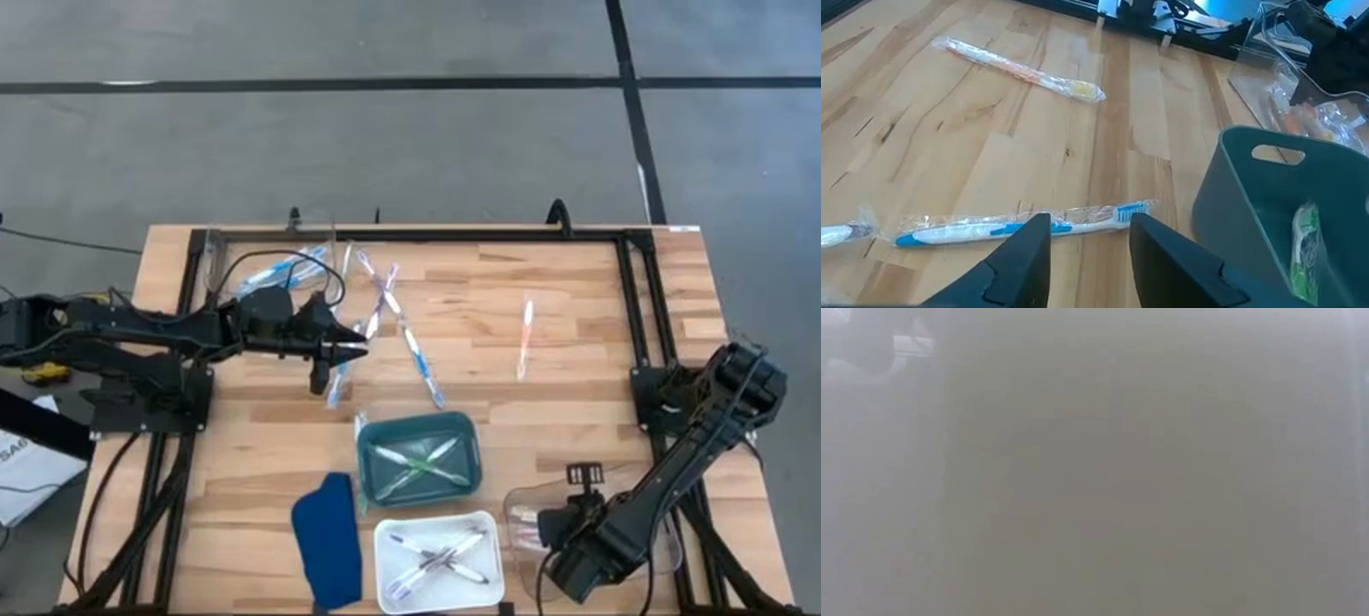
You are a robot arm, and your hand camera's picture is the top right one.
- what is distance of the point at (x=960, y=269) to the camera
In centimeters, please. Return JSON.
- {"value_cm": 23}
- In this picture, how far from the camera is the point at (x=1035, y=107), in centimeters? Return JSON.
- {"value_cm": 38}
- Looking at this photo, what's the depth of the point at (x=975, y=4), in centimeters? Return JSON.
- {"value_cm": 53}
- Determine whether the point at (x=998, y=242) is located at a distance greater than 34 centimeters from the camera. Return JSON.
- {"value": false}
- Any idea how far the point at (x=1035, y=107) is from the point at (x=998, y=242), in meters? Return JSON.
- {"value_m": 0.17}
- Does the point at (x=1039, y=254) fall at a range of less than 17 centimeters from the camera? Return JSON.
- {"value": true}
